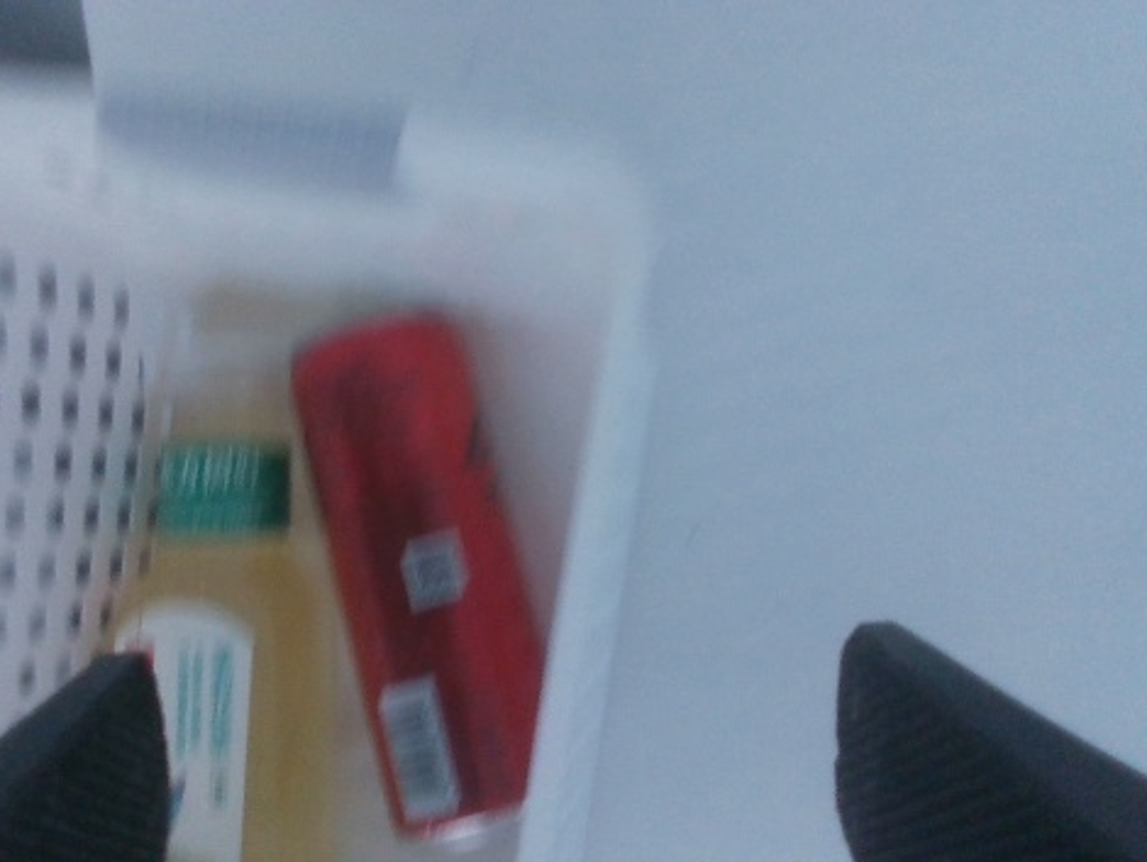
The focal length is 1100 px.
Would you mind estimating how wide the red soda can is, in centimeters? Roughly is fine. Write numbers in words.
five centimetres

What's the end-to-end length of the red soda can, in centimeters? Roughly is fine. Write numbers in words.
fifteen centimetres

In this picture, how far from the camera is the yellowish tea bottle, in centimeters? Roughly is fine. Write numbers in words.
thirty-two centimetres

